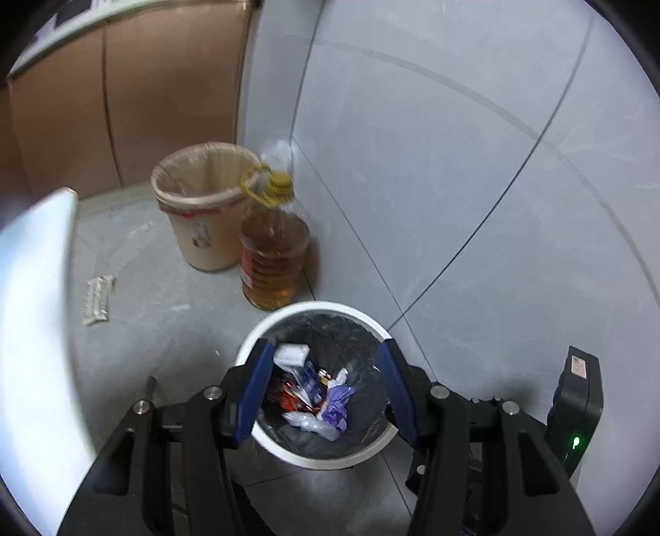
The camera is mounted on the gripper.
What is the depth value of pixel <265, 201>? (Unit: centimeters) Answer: Roughly 42.8 cm
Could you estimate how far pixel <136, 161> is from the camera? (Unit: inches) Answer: Roughly 24.6 in
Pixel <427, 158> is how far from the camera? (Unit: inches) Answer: Roughly 10.5 in
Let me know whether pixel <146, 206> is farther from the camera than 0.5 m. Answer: Yes
